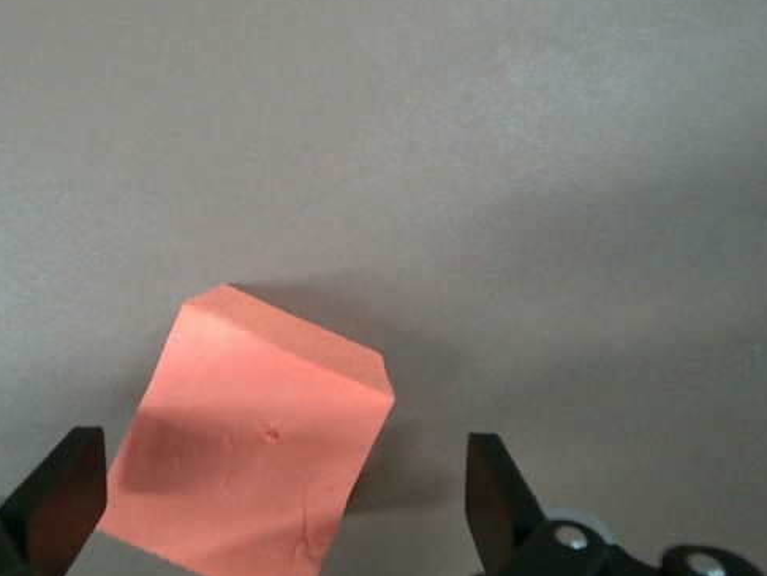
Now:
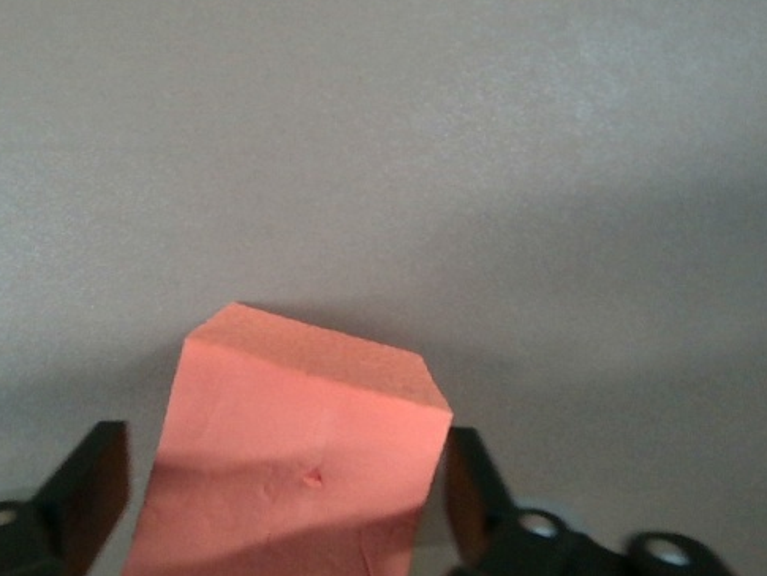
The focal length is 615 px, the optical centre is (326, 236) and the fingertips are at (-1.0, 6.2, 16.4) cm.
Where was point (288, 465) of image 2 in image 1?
[252, 421]
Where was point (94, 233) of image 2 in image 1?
[92, 260]
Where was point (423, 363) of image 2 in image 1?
[381, 359]
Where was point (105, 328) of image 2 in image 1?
[106, 343]
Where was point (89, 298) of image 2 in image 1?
[91, 317]
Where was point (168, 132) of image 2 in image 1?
[153, 167]
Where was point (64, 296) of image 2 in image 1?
[68, 317]
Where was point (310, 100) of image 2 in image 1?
[278, 131]
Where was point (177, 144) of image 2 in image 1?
[163, 178]
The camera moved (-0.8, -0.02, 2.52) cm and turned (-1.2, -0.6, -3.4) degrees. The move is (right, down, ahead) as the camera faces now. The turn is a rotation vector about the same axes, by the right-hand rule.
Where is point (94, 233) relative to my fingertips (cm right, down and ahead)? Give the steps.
Match in image 1: (92, 260)
Lens distortion: small
Without the rotation = (92, 260) rotated by (1.2, 0.6, 3.4) degrees = (99, 233)
Parallax in x = 99 - 94 = 5 px, too small to triangulate
Depth by eye: about 18.5 cm
Right of the camera = (x - centre x) * depth / focal length = (94 - 326) * 18.5 / 615 = -7.0 cm
Down from the camera = (y - centre y) * depth / focal length = (233 - 236) * 18.5 / 615 = -0.1 cm
Offset = (right, down, depth) - fingertips = (-7.0, -0.1, 18.5) - (-1.0, 6.2, 16.4) = (-6.0, -6.3, 2.1) cm
Between the fingers? no
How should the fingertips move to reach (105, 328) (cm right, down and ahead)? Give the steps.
Match in image 1: (106, 343)
Lens distortion: small
Without the rotation = (106, 343) rotated by (1.2, 0.6, 3.4) degrees = (108, 316)
Parallax in y = 316 - 328 = -12 px
Pixels from centre = 316 - 236 = 80 px
Depth = (focal length * move down - pixels from centre * move ahead) / parallax = (615 * (-0.02) - 80 * 2.52) / (-12) = (-12.3 - 201.6) / (-12) = -213.9 / (-12) = 17.8 cm
Right of the camera = (x - centre x) * depth / focal length = (105 - 326) * 17.8 / 615 = -6.4 cm
Down from the camera = (y - centre y) * depth / focal length = (328 - 236) * 17.8 / 615 = 2.7 cm
Offset = (right, down, depth) - fingertips = (-6.4, 2.7, 17.8) - (-1.0, 6.2, 16.4) = (-5.4, -3.5, 1.4) cm
Between the fingers? no
